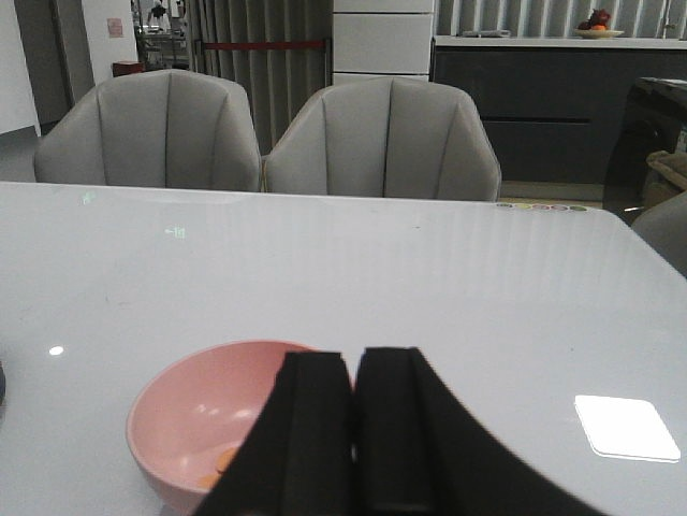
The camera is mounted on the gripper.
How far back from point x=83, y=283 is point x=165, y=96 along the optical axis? About 616 mm
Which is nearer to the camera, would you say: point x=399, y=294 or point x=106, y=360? Point x=106, y=360
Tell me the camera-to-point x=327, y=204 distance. About 860 mm
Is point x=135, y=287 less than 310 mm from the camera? No
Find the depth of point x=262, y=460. About 77 mm
